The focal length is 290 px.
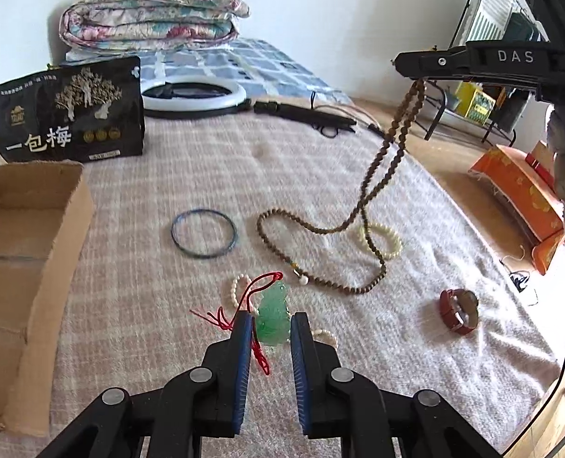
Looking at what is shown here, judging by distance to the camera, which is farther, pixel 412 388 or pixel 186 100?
pixel 186 100

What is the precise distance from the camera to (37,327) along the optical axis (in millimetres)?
133

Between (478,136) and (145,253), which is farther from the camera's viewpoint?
(478,136)

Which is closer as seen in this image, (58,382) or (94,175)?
(58,382)

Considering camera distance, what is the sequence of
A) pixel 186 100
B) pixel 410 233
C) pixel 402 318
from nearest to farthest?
1. pixel 402 318
2. pixel 410 233
3. pixel 186 100

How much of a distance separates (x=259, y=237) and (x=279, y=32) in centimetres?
160.7

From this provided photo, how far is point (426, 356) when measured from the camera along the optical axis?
0.822ft

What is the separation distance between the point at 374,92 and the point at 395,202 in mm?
1890

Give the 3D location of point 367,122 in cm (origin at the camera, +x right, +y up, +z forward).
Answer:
(20.9, 26.3, 65.1)

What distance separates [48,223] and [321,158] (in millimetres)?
408

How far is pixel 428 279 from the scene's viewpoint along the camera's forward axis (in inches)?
12.85

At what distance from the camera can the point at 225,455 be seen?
15.5 centimetres

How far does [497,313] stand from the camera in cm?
31.6

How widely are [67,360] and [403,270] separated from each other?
0.367 m

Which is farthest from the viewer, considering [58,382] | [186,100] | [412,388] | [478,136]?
[478,136]

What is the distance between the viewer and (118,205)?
11.50 inches

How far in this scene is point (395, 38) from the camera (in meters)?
1.602

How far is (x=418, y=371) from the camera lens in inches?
9.32

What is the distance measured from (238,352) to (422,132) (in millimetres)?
2153

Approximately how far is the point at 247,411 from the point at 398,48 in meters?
2.279

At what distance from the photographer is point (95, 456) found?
0.036 metres

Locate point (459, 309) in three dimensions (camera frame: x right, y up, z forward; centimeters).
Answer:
(21.9, -9.4, 29.1)

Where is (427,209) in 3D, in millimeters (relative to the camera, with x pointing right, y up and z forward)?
(245, 37, 439)
